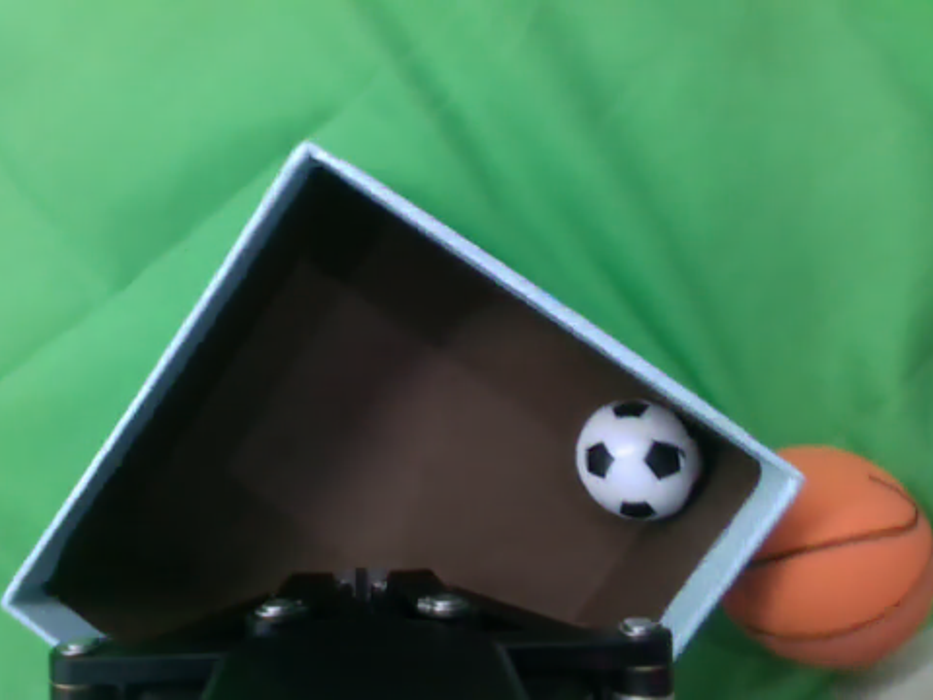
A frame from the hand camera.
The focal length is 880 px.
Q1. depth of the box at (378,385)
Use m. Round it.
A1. Maybe 0.29 m.

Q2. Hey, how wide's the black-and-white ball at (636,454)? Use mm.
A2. I'd estimate 34 mm.

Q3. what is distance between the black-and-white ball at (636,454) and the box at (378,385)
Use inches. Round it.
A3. I get 3 in.

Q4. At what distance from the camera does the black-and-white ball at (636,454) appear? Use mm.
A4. It's roughly 248 mm from the lens.

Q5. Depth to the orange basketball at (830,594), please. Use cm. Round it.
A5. 23 cm, roughly.

